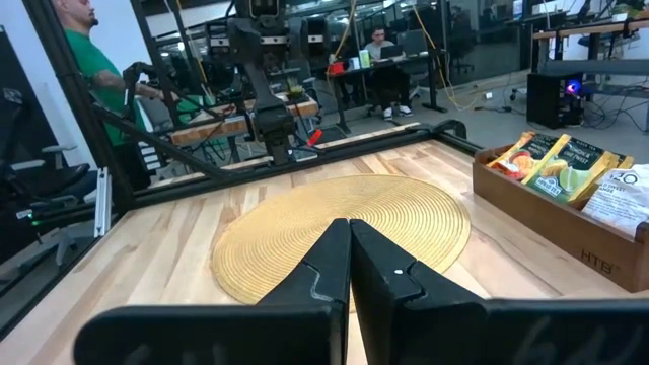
Is the spot at pixel [128, 288] at less than 60 cm from the camera? Format: JSON -> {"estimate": true}
how far the spot at pixel [569, 179] from the spot at pixel [128, 288]
Report lengths in centimeters. Format: JSON -> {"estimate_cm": 56.4}
What's the 3D distance the spot at pixel [368, 69] to the spot at pixel [56, 214] (centimeters)? Format: JSON -> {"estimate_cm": 324.5}
what is distance between the spot at pixel [608, 65] and the spot at pixel [68, 331]
Report lengths in centimeters. Format: JSON -> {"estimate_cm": 347.8}
What's the distance to the spot at pixel [368, 69] from the camera position (centimeters)? Format: JSON -> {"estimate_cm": 352.4}
